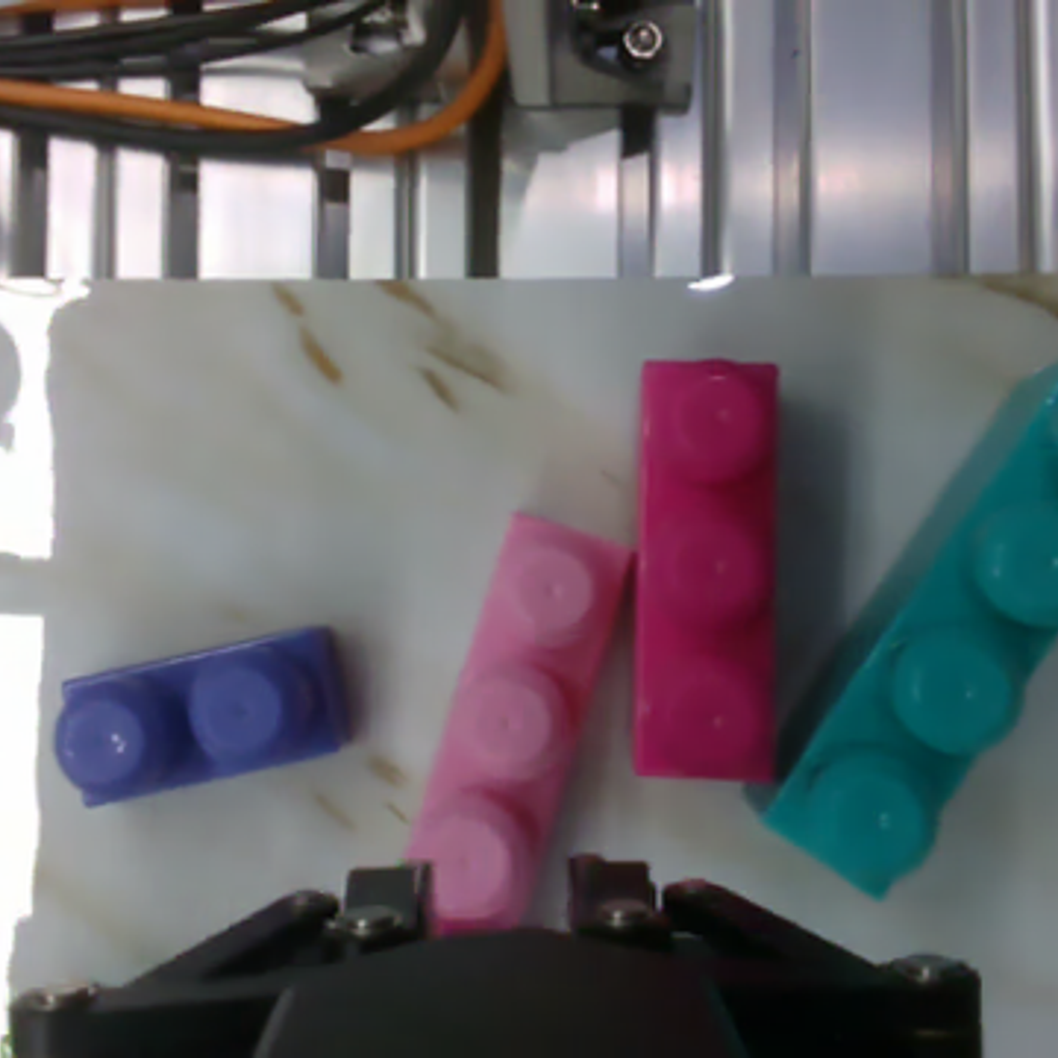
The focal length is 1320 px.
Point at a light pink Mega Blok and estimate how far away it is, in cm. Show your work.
Position in the image: (553, 598)
Opposite edges: (452, 714), (575, 752)
Apparent size = sqrt((575 - 452)**2 + (752 - 714)**2) = 129 px
Physical size ~ 3.0 cm
Distance from the camera = focal length * physical size / apparent size = 1320 * 3.0 / 129 = 30.7 cm
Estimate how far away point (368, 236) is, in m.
0.35
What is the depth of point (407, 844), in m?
0.33
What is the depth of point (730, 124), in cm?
34.3
